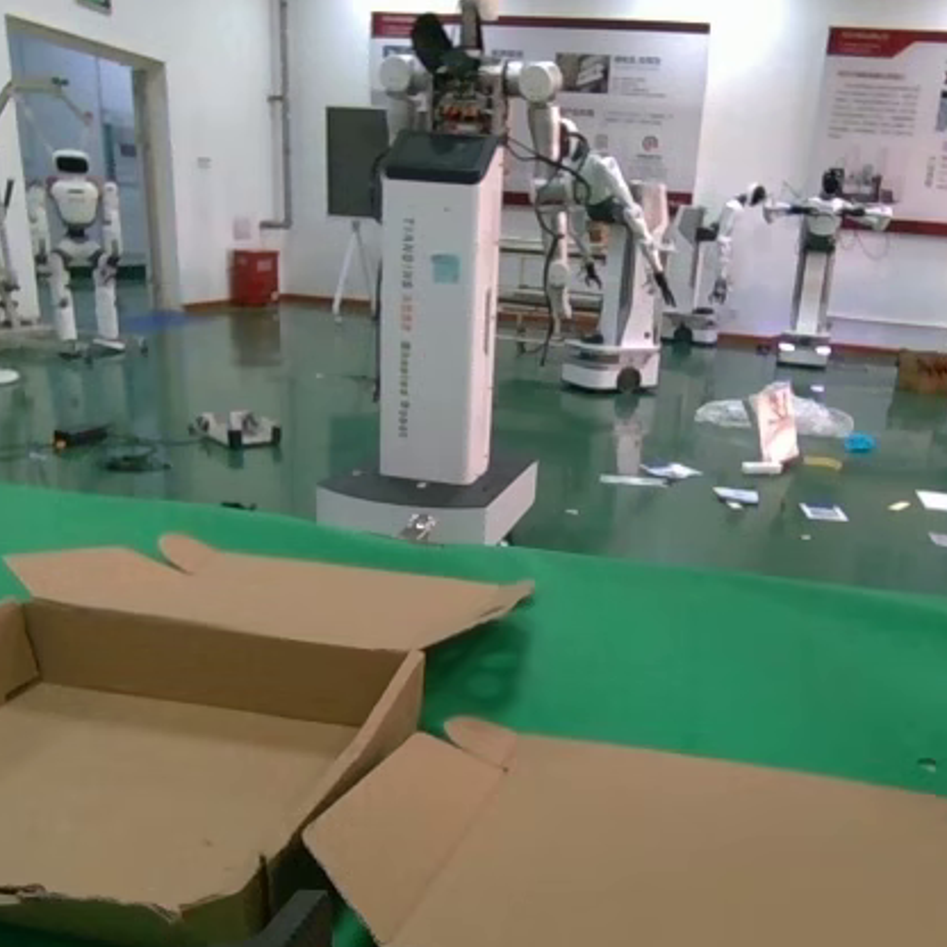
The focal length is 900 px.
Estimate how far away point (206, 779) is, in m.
0.453
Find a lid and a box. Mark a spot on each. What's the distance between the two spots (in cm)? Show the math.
Lid: at (285, 597), depth ≈ 64.6 cm
Box: at (99, 761), depth ≈ 46.1 cm
Offset across the image ≈ 8.4 cm
Depth offset = 64.6 - 46.1 = 18.5 cm
Distance = √(offset across the image² + depth offset²) = √(8.4² + 18.5²) = 20.3 cm
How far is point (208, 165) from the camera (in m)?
6.370
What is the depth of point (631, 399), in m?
5.396
